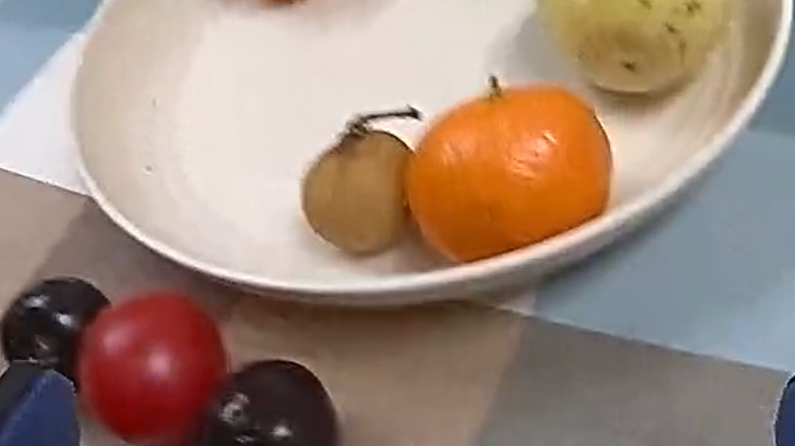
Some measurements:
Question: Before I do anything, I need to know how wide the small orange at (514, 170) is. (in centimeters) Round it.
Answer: 4 centimeters.

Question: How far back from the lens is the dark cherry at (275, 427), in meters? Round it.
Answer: 0.15 meters.

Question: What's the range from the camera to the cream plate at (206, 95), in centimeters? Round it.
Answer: 25 centimeters.

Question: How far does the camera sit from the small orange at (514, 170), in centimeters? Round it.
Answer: 16 centimeters.

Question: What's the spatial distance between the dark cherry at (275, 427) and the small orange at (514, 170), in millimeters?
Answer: 64 millimeters.

